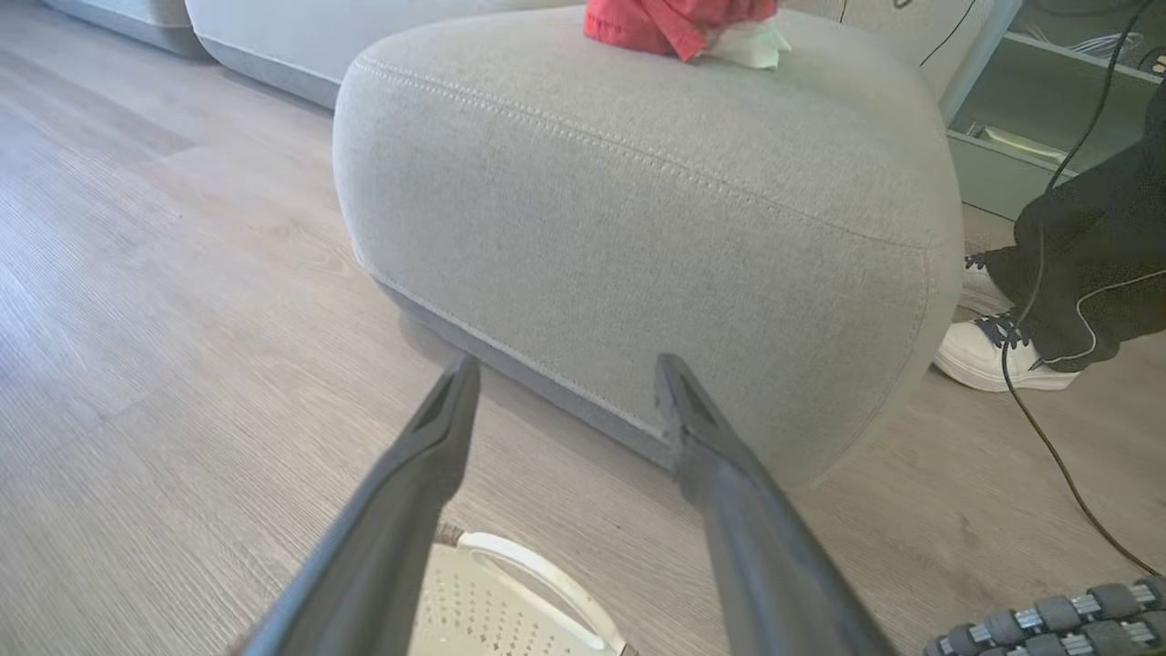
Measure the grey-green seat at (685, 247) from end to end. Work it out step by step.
True size ≈ 55.0 cm
Edge pixels: (351, 244), (962, 251)
Apparent size = √((962 − 351)² + (251 − 244)²) = 611 px
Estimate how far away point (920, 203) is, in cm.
28.0
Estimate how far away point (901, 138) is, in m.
0.33
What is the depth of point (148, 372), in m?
0.51
